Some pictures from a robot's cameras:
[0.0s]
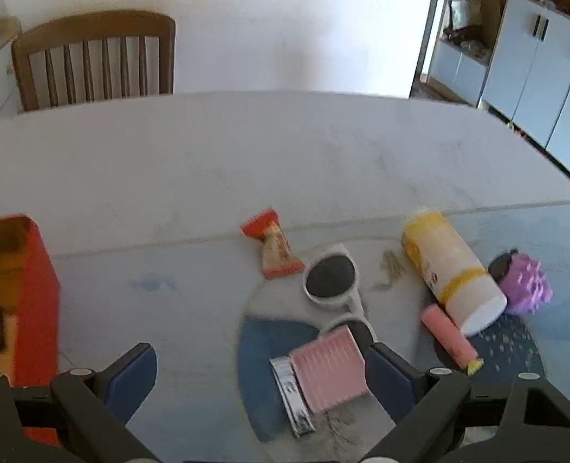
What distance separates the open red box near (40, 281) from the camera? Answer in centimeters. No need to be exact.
It's 23 centimetres away.
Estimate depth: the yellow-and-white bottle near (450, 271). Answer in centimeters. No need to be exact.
29 centimetres from the camera.
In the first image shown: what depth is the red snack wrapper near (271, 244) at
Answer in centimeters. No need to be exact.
The red snack wrapper near (271, 244) sits about 32 centimetres away.
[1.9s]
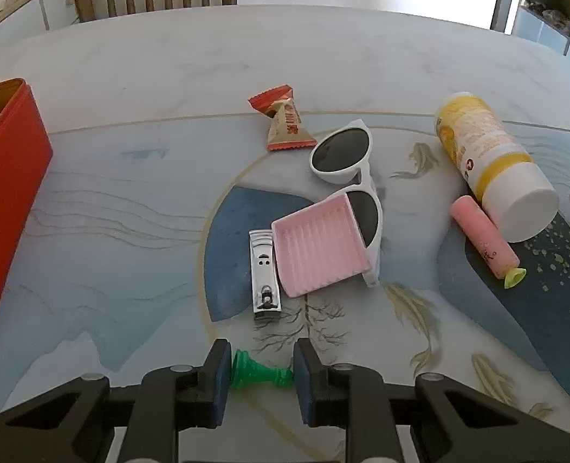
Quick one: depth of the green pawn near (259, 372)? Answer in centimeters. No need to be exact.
About 15 centimetres.
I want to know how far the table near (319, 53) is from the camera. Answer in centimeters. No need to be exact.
39 centimetres.
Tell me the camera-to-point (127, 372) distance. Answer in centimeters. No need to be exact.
Around 16 centimetres.
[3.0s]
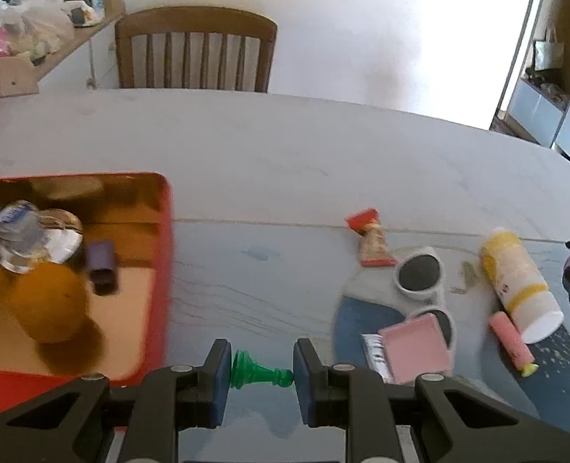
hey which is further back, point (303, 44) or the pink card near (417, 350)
Looks like point (303, 44).
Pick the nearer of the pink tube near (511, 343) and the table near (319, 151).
The pink tube sits closer.
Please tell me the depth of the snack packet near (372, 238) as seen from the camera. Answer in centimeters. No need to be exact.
35 centimetres or so.
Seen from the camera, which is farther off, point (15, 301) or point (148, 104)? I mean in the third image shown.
Point (148, 104), it's more distant.
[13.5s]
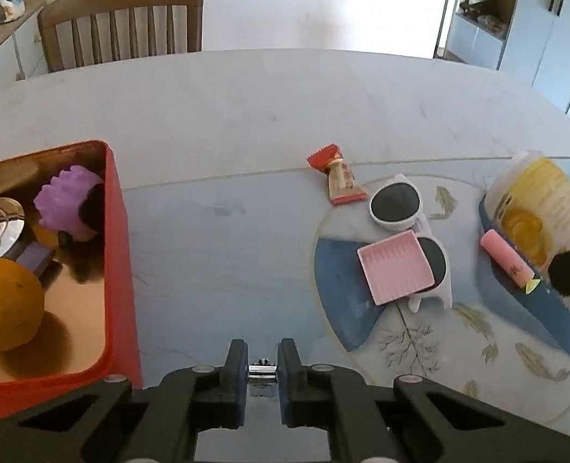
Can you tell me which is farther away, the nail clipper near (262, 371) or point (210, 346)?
point (210, 346)
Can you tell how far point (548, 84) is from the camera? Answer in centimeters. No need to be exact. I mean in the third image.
239 centimetres, roughly.
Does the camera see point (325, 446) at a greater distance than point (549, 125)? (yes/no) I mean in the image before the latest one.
no
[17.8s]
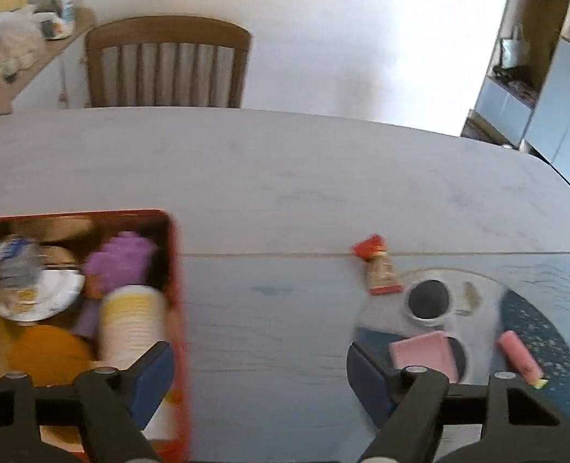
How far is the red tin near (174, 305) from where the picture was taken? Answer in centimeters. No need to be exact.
Looks like 23 centimetres.
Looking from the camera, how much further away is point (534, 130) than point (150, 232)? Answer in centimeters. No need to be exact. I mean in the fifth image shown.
Roughly 202 centimetres farther from the camera.
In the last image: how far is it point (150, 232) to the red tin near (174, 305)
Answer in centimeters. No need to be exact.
~8 centimetres
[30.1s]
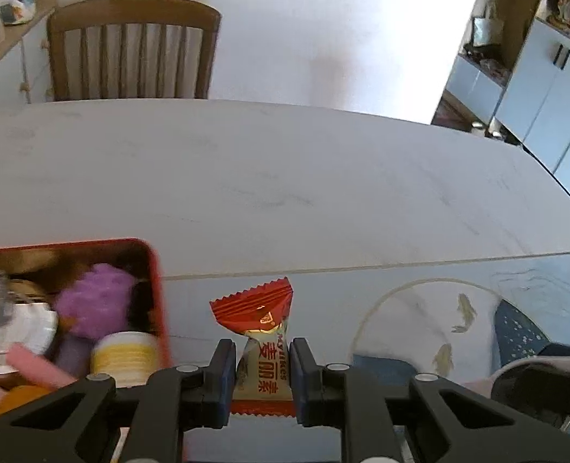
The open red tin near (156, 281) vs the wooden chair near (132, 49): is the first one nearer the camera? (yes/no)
yes
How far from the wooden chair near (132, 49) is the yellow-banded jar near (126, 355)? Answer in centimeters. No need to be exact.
About 100 centimetres, straight-line.
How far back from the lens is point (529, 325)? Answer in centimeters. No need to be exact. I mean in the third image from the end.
Looks like 25 centimetres.
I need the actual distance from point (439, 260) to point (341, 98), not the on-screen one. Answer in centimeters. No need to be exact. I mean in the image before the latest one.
About 100 centimetres, straight-line.
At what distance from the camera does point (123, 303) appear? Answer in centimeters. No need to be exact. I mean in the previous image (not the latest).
Roughly 23 centimetres from the viewpoint.
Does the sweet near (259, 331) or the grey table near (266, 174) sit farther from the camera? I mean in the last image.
I'd go with the grey table.
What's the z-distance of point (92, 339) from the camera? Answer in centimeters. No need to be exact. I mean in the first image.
The depth is 25 centimetres.
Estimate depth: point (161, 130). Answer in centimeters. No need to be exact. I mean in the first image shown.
It's 47 centimetres away.
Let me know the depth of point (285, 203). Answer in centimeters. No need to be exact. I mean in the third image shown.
It's roughly 40 centimetres from the lens.
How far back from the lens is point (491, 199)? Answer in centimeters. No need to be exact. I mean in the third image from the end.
Approximately 18 centimetres.
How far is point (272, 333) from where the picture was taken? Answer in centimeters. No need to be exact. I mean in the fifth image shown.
It's 30 centimetres away.
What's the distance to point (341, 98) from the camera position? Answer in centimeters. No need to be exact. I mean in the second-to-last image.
It's about 128 centimetres away.
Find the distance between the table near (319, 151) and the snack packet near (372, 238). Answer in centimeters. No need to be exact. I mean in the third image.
Roughly 17 centimetres.
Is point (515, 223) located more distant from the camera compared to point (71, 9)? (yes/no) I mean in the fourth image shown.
no
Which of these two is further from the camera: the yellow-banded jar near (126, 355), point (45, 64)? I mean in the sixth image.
Farther: point (45, 64)
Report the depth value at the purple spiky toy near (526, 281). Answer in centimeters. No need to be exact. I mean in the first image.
That's 28 centimetres.
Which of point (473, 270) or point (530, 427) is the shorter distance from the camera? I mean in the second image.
I'd say point (530, 427).
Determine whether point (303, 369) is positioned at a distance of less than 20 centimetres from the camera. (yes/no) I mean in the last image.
yes
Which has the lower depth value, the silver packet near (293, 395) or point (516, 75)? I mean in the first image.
The silver packet near (293, 395) is nearer.
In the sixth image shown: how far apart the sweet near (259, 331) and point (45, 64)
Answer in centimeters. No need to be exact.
About 101 centimetres.
